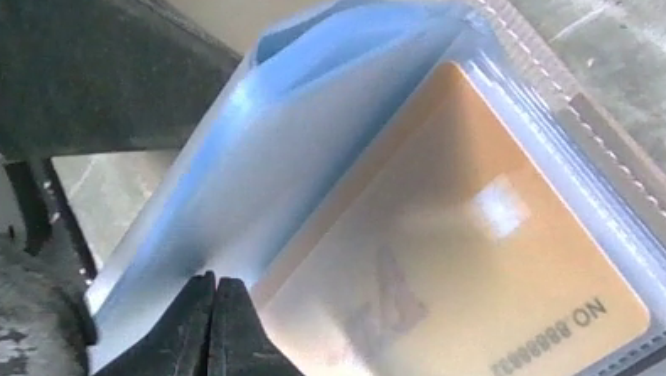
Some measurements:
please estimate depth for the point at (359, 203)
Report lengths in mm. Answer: The camera sees the point at (359, 203) at a depth of 154 millimeters.
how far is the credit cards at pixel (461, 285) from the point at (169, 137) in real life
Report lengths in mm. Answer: The 3D distance between the point at (169, 137) and the credit cards at pixel (461, 285) comes to 71 millimeters.
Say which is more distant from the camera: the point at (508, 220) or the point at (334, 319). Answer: Seen from the camera, of the point at (508, 220) and the point at (334, 319) the further one is the point at (334, 319).
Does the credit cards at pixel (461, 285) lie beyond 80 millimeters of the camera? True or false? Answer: True.
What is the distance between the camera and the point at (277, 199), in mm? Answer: The estimated depth of the point at (277, 199) from the camera is 140 millimeters.
